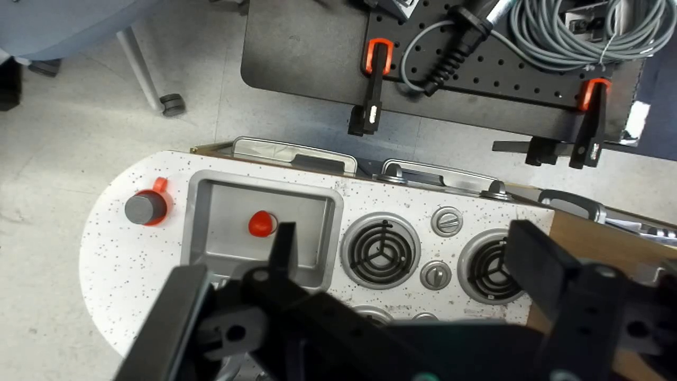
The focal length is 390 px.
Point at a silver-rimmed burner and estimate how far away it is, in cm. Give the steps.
Location: (382, 242)
Opposite edges: (341, 250), (420, 250)
Size in pixels = 420 − 341 = 79 px
Real size ≈ 13.4 cm
Distance from the camera = focal length × real size ÷ size in pixels = 390 × 13.4 ÷ 79 = 66.2 cm
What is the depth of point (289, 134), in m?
1.162
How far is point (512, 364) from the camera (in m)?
0.080
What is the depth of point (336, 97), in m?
0.576
